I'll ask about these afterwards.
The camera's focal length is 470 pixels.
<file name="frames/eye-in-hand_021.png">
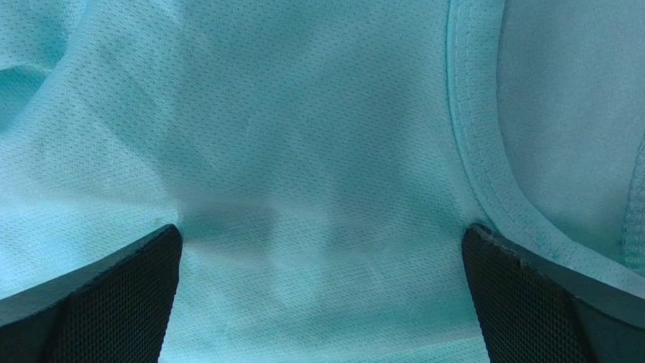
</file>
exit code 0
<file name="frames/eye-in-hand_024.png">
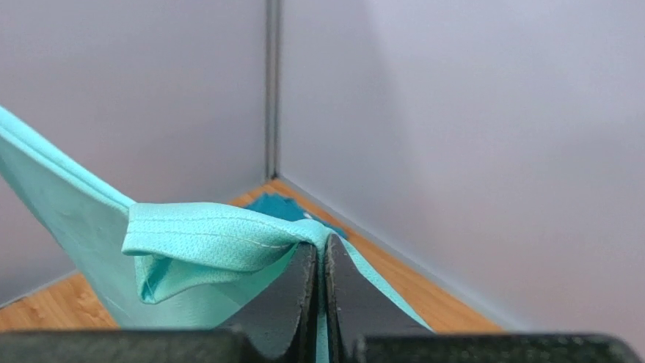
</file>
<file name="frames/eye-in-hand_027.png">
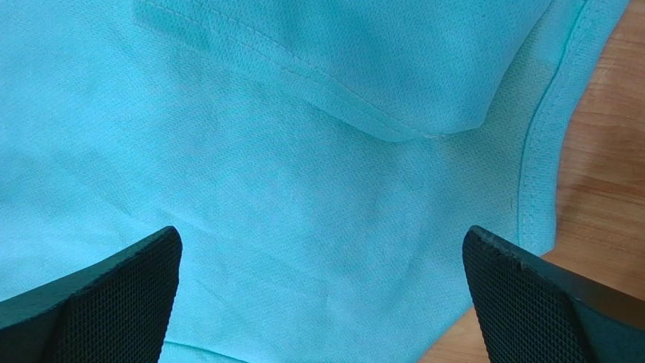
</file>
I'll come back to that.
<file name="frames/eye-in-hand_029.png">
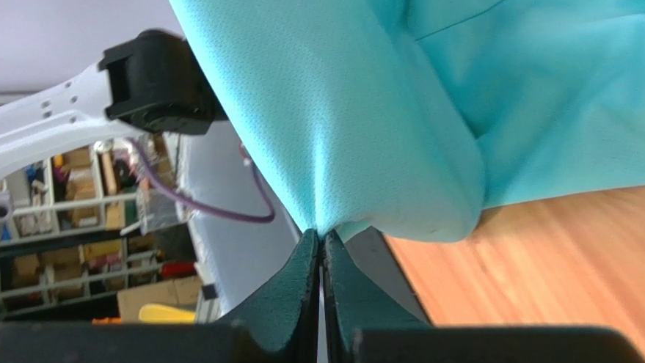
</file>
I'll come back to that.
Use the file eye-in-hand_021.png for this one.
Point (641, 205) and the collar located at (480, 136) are 5.6 cm apart.
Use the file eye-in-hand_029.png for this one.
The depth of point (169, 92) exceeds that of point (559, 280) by 19.4 cm.
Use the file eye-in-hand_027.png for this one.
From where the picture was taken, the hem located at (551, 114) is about 18.6 cm away.
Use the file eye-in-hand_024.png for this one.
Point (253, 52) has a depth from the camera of 102.9 cm.
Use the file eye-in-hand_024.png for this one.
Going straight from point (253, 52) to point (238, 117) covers 15.2 cm.
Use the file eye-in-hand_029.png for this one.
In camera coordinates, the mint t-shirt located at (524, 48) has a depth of 20.6 cm.
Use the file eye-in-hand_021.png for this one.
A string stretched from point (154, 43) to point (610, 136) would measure 12.7 cm.
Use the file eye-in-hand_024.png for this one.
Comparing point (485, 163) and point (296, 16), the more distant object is point (296, 16).
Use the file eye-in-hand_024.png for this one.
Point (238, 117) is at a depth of 108.7 cm.
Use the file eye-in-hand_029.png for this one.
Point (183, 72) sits 42.4 cm from the camera.
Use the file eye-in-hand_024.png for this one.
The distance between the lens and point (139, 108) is 89.3 cm.
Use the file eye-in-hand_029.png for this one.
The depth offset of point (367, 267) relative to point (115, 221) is -361.4 cm.
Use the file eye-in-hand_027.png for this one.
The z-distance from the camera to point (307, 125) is 20.6 cm.
